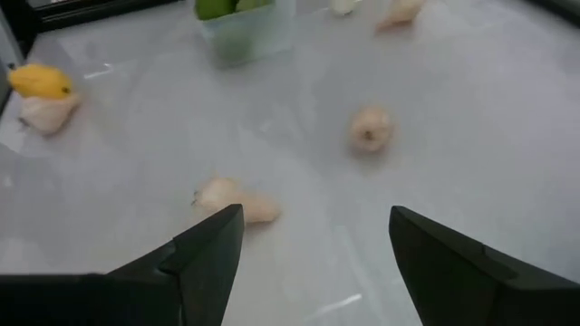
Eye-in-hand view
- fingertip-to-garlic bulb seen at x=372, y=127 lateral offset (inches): right: 2.3
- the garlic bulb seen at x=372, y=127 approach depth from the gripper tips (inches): 6.1
